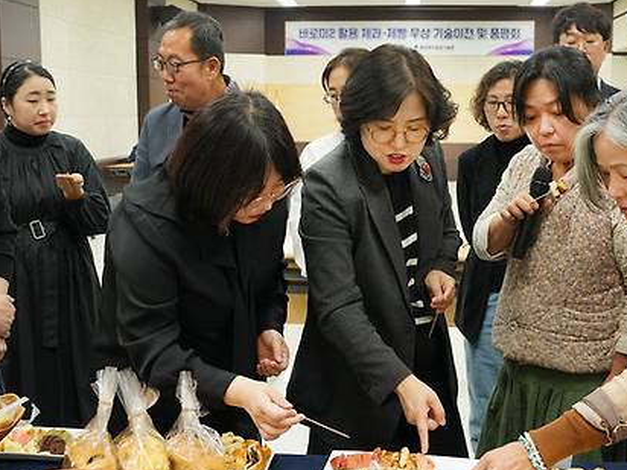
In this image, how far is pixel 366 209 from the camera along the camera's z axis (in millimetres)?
1794

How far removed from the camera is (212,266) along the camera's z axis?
1640 mm

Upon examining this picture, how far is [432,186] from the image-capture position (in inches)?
79.7

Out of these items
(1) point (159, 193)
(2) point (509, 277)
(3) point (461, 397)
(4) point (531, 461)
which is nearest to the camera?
(4) point (531, 461)

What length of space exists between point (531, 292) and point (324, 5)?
11.8m

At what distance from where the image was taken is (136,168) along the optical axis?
310cm

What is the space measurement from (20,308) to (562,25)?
2.25 metres

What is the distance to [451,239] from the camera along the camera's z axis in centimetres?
215

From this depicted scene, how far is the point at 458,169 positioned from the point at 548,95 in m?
1.10

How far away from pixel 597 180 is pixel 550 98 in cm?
37

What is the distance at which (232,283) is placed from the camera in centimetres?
168

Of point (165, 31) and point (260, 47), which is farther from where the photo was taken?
point (260, 47)

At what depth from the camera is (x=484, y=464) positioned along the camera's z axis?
1373mm

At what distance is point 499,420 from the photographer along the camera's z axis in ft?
6.67

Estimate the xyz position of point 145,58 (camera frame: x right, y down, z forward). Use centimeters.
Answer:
(-207, -217, 1022)

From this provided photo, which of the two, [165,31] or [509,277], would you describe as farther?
[165,31]

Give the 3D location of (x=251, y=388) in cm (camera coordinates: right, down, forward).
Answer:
(-11, 27, 145)

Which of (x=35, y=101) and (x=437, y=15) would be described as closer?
(x=35, y=101)

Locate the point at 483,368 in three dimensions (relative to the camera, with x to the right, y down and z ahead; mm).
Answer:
(539, 426, 2645)

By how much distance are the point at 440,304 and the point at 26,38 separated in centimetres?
591

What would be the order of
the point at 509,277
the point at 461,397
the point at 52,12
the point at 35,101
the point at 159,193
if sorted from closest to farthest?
1. the point at 159,193
2. the point at 509,277
3. the point at 35,101
4. the point at 461,397
5. the point at 52,12

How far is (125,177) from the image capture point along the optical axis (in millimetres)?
8928

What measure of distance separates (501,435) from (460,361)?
99.6 inches
